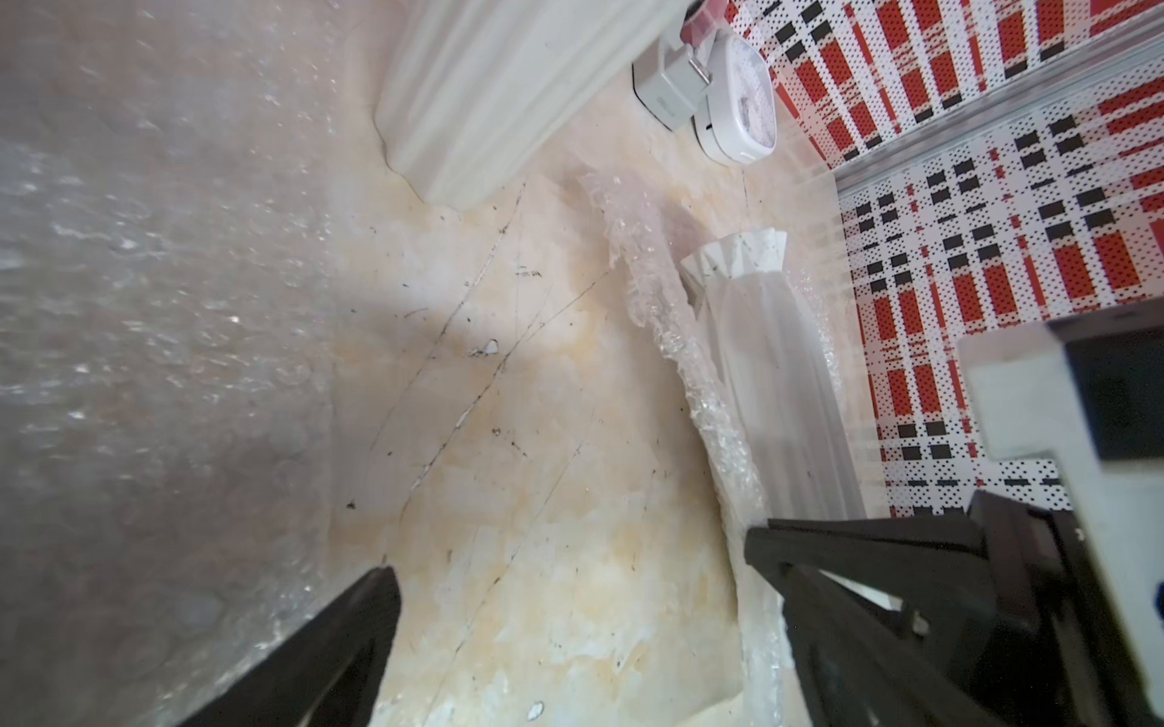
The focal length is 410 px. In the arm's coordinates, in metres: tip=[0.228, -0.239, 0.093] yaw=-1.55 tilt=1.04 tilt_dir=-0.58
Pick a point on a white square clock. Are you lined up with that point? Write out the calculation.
White square clock: pixel (738, 107)
Going straight down, the gripper lands at: (432, 559)
Error right in the picture: about 0.209 m
Error up in the picture: about 0.323 m
Picture right, in the arm's axes = (cos(yaw), sin(yaw)) = (cos(-1.55), sin(-1.55)) = (0.021, -1.000)
Picture up, in the arm's axes = (-sin(yaw), cos(yaw)) = (1.000, 0.021)
Move = error right * picture right + error up * picture up = 0.209 * (0.021, -1.000) + 0.323 * (1.000, 0.021) = (0.327, -0.202) m
New position = tip + move = (0.228, -0.239) + (0.327, -0.202) = (0.555, -0.441) m
Distance to move = sqrt(0.327^2 + (-0.202)^2) = 0.384 m
Lined up (within 0.02 m)? 0.384 >= 0.02, so no
